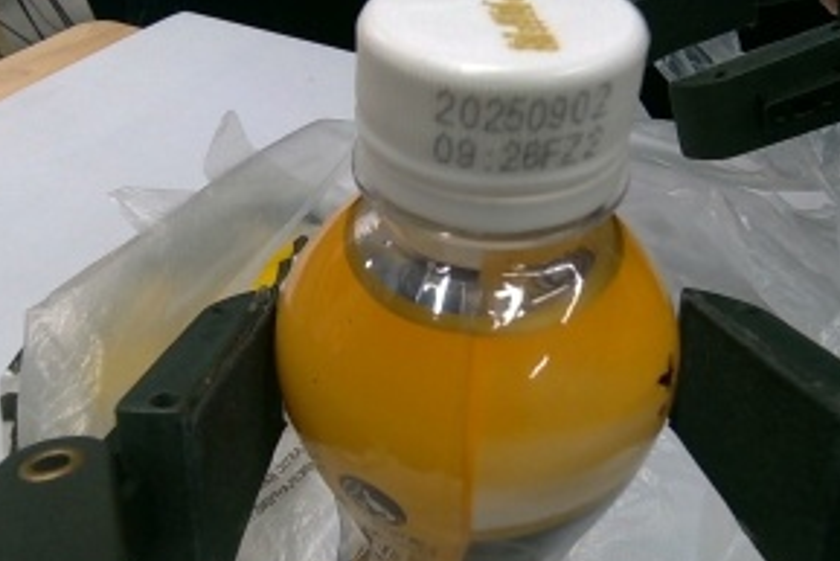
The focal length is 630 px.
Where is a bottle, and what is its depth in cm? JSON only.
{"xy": [475, 315], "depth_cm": 6.9}
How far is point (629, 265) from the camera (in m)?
0.08
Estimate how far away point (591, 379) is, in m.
0.07
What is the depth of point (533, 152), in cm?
5.8
